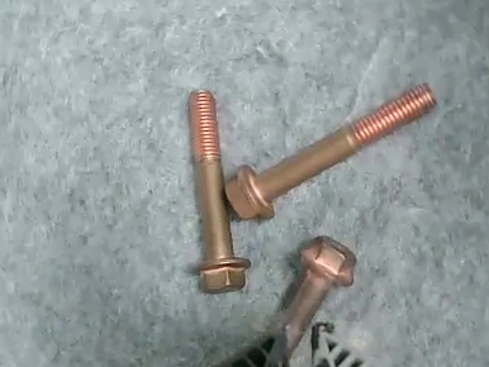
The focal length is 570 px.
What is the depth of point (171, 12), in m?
0.224
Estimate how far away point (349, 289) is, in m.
0.192
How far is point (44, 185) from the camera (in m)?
0.244
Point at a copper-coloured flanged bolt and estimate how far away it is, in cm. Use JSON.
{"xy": [222, 271], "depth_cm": 19.6}
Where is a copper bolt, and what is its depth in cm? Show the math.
Position in the image: (250, 192)
Opposite edges: (230, 203), (424, 115)
Span in the image = √((424 - 230)² + (203 - 115)²) = 213 px
True span ≈ 7.0 cm
Distance = focal length × true span / span in the image = 570 × 7.0 / 213 = 18.7 cm
